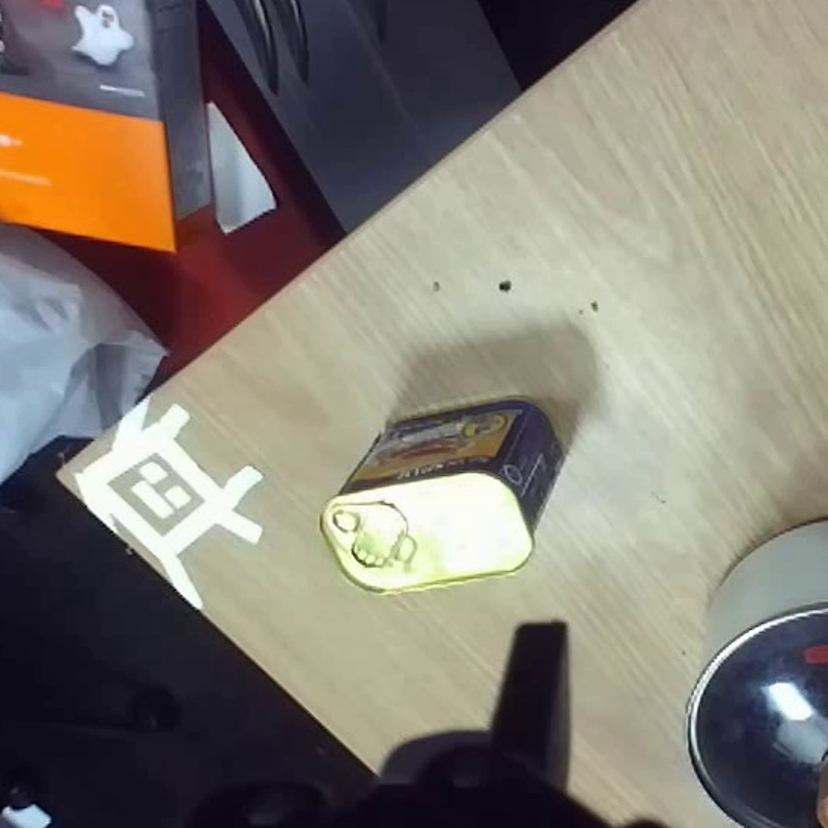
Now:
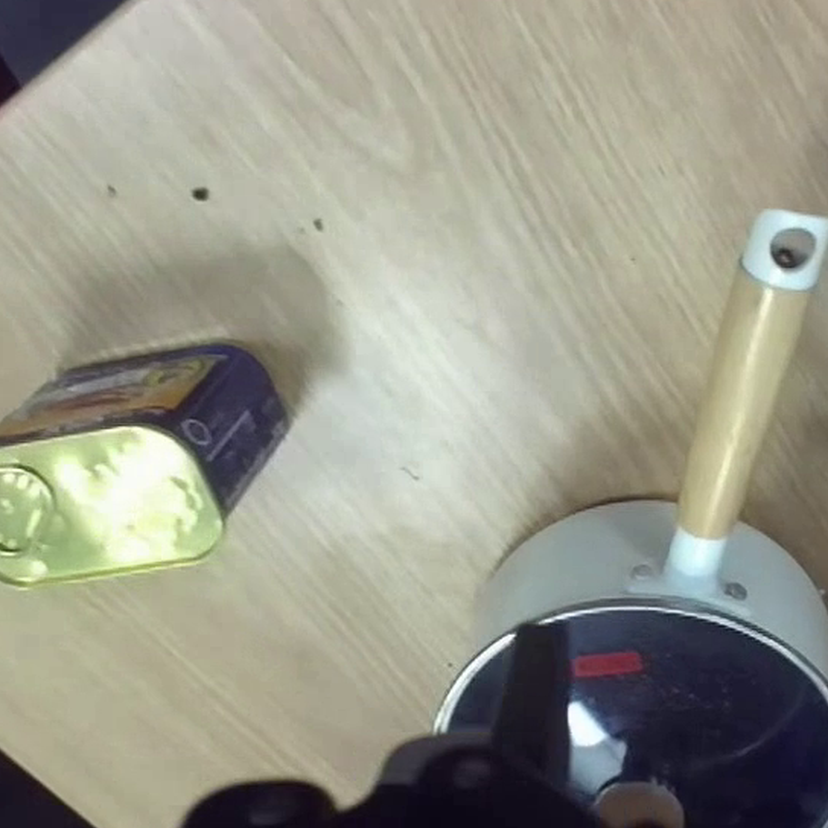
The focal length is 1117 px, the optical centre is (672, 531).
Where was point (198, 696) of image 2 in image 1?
[477, 678]
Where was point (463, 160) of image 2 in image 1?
[711, 254]
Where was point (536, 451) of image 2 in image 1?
[761, 478]
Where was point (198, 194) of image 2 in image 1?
[502, 286]
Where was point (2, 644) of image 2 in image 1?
[327, 636]
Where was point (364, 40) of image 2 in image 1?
[638, 166]
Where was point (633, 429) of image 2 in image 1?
out of view
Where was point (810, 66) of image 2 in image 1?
out of view
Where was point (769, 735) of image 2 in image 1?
out of view
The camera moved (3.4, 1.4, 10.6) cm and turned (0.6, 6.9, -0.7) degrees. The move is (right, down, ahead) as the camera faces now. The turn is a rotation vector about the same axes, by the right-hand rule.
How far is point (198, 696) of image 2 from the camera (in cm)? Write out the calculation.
Same point in image 1: (477, 678)
Lens distortion: small
With the camera's turn undone = (477, 678) rotated by (-0.6, -6.9, 0.7) degrees = (332, 691)
Shift in x = 332 - 198 = 134 px
Pixels from centre = 332 - 672 = -340 px
Depth = (focal length × move right - pixels from centre × move ahead) / shift = (1117 × 3.4 - (-340) × 10.6) / 134 = (3797.8 - (-3604)) / 134 = 7401.8 / 134 = 55.2 cm
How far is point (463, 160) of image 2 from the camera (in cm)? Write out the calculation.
Same point in image 1: (711, 254)
Lens distortion: small
With the camera's turn undone = (711, 254) rotated by (-0.6, -6.9, 0.7) degrees = (580, 265)
Shift in x = 580 - 463 = 117 px
Pixels from centre = 580 - 672 = -92 px
Depth = (focal length × move right - pixels from centre × move ahead) / shift = (1117 × 3.4 - (-92) × 10.6) / 117 = (3797.8 - (-975.2)) / 117 = 4773 / 117 = 40.8 cm
